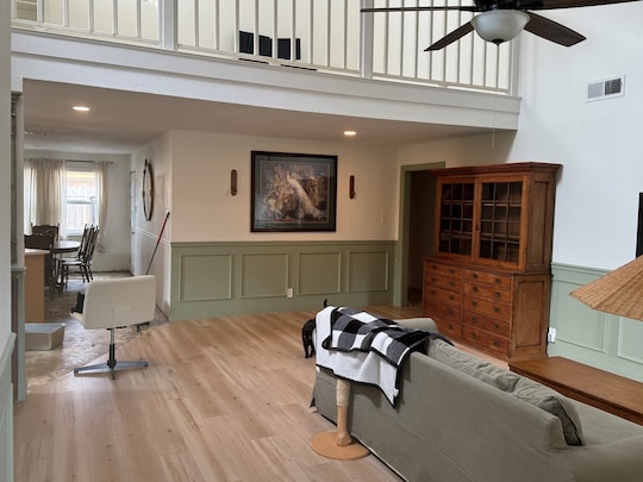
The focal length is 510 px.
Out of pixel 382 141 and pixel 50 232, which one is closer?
pixel 382 141

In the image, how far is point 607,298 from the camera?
1393 mm

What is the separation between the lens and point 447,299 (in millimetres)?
5576

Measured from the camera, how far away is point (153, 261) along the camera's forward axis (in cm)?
694

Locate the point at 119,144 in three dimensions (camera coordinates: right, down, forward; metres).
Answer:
(-3.18, -1.52, 7.86)

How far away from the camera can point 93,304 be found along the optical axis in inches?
153

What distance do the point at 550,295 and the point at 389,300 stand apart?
8.75ft

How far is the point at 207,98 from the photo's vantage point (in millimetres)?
3880

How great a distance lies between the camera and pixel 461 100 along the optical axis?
16.1 feet

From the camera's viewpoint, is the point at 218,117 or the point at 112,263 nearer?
the point at 218,117

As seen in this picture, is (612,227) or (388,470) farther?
(612,227)

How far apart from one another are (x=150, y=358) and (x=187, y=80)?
248 cm

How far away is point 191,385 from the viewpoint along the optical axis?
401 cm

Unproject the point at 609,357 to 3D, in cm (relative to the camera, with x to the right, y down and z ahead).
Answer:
(246, 100, 443)

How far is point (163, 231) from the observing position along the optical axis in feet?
20.6

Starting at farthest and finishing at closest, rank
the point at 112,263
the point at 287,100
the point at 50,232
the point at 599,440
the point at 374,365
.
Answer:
the point at 112,263 → the point at 50,232 → the point at 287,100 → the point at 374,365 → the point at 599,440

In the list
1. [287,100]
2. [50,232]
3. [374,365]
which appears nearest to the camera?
[374,365]

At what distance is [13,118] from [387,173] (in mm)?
4831

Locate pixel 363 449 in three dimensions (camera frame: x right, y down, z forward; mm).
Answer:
(247, 1227, 3030)

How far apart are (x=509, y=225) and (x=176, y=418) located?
136 inches

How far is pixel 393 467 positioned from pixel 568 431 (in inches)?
42.9

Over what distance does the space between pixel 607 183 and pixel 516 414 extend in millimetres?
3181

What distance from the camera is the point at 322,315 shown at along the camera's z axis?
10.5 feet
